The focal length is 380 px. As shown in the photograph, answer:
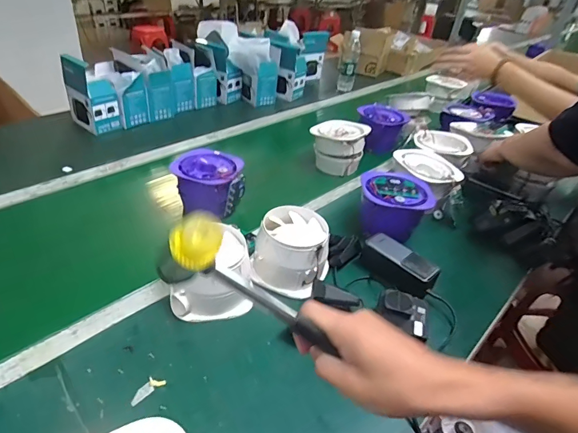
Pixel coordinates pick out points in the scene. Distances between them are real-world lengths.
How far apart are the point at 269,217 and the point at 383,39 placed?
1.31 meters

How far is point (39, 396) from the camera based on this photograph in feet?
1.51

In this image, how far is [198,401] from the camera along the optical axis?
1.598ft

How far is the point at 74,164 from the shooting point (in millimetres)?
1173

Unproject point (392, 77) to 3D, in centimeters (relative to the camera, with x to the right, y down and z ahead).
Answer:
(47.7, -64.9, 181.0)

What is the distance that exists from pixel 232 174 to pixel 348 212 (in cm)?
25.5

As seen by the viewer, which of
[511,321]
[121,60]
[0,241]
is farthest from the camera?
[511,321]

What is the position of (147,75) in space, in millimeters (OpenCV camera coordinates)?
(-401, -399, 1049)

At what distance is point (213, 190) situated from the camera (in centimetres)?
75.2

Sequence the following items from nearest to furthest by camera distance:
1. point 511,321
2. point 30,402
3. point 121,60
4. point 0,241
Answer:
point 30,402
point 0,241
point 121,60
point 511,321

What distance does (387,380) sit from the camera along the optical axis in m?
0.28

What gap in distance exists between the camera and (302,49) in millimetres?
1466

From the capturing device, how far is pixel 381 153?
3.723 feet

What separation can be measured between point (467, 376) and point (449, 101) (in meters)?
1.35

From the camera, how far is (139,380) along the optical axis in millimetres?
496

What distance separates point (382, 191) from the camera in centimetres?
77.3

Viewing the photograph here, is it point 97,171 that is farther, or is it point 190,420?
point 97,171

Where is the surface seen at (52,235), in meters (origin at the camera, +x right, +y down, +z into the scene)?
(-0.466, 0.038, 0.718)

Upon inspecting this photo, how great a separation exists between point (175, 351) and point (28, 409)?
18.7 cm

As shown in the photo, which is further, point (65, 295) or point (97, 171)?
point (97, 171)

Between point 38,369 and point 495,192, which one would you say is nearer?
point 38,369

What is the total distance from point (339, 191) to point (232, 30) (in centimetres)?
69.1

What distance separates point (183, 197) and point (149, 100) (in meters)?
0.48
